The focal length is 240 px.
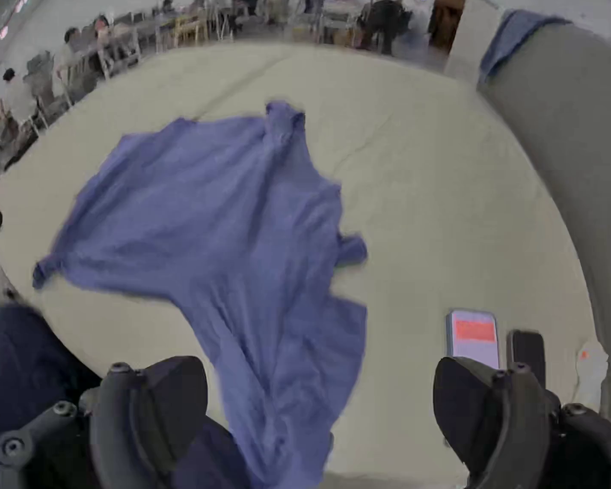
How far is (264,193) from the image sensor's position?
1.155 ft

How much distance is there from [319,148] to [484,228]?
1.115ft

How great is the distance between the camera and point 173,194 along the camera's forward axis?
0.360 meters

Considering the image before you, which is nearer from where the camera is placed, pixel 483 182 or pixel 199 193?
pixel 199 193

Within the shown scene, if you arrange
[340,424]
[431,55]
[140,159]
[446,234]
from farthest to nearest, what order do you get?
1. [431,55]
2. [140,159]
3. [446,234]
4. [340,424]

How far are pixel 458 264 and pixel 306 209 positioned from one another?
0.773 ft

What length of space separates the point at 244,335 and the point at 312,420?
11.4 centimetres

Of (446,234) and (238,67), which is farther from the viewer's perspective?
(238,67)

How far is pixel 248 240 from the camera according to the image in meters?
0.309

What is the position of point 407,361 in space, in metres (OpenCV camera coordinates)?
(0.115, 0.133, 0.239)

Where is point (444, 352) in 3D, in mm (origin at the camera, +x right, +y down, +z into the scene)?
(167, 130, 242)

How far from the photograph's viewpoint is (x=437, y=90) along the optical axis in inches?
29.80

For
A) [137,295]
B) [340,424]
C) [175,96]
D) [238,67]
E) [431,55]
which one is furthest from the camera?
[431,55]

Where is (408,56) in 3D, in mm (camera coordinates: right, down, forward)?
(1830, -3500, 3347)

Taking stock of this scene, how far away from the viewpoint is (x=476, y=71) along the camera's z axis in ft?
13.016

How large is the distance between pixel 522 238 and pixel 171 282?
1.948ft

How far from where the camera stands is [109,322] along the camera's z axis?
24.7 centimetres

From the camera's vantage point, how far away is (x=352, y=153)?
1.437ft

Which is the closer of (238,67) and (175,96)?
(175,96)

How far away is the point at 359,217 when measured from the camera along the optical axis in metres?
0.351

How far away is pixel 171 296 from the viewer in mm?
268

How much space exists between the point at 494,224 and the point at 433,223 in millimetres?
146

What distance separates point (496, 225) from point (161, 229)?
565 millimetres
